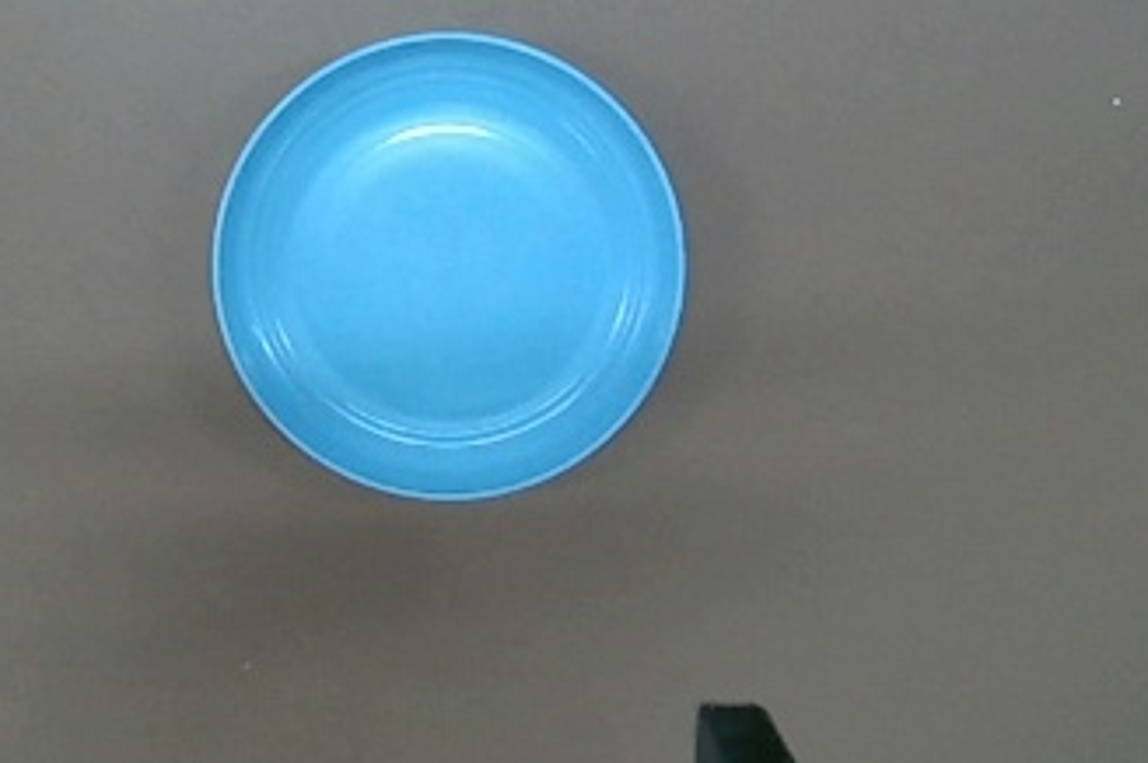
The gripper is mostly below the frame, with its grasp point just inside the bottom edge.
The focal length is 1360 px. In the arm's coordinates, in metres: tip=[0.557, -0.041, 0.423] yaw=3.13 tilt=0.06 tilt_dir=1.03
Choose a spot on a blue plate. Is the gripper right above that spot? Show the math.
Blue plate: pixel (449, 250)
Spot straight below the gripper: (391, 231)
Error right in the picture: about 0.025 m
Error up in the picture: about -0.008 m
Picture right, in the arm's axes = (cos(yaw), sin(yaw)) = (cos(3.13), sin(3.13)) = (-1.000, 0.012)
Picture up, in the arm's axes = (-sin(yaw), cos(yaw)) = (-0.012, -1.000)
Move = error right * picture right + error up * picture up = 0.025 * (-1.000, 0.012) + (-0.008) * (-0.012, -1.000) = (-0.025, 0.008) m
Goal = tip + move = (0.557, -0.041) + (-0.025, 0.008) = (0.532, -0.033) m
Distance to move = sqrt((-0.025)^2 + 0.008^2) = 0.026 m
Lined up (within 0.02 m)? 0.026 >= 0.02, so no
